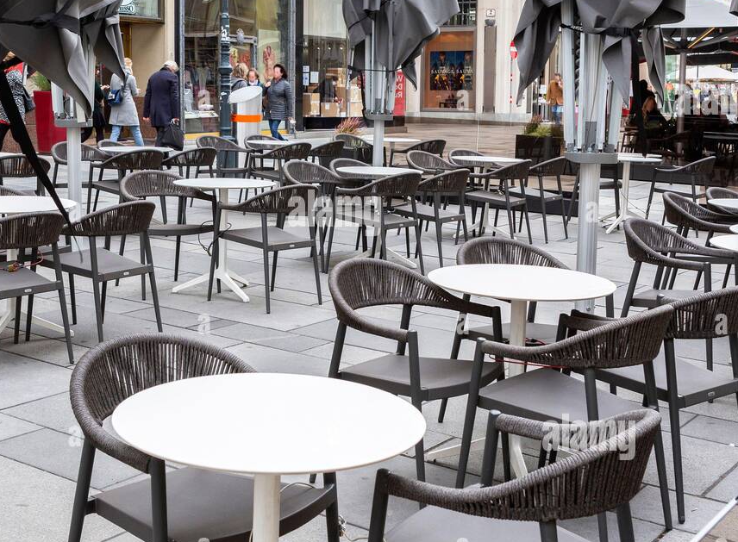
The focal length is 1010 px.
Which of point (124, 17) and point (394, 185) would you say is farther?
point (124, 17)

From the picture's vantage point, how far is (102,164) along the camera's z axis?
10354 millimetres

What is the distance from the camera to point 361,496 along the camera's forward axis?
12.9ft

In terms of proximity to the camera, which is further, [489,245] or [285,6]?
[285,6]

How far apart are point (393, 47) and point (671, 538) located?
597 centimetres

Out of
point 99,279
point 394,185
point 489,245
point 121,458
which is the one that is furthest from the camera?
point 394,185

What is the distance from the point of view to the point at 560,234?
36.4ft

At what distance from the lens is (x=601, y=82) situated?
534 centimetres

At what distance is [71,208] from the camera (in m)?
6.35

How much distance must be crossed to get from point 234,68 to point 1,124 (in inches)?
392

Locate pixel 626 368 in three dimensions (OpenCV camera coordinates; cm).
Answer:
(111, 42, 440)

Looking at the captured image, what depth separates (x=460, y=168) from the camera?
9.51 meters

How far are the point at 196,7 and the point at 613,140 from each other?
17.8m

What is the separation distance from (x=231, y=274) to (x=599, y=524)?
5.13m

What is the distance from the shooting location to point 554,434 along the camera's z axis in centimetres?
254

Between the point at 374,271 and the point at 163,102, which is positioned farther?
the point at 163,102

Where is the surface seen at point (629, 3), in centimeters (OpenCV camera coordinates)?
(126, -129, 490)

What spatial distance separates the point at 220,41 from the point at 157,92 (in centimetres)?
609

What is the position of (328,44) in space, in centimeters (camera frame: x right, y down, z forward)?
(-105, -593, 2622)

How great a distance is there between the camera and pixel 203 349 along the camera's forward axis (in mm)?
3133

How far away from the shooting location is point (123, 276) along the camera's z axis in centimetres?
602

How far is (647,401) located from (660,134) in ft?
46.6

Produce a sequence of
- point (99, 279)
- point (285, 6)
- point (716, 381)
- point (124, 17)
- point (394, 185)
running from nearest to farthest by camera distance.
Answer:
point (716, 381), point (99, 279), point (394, 185), point (124, 17), point (285, 6)
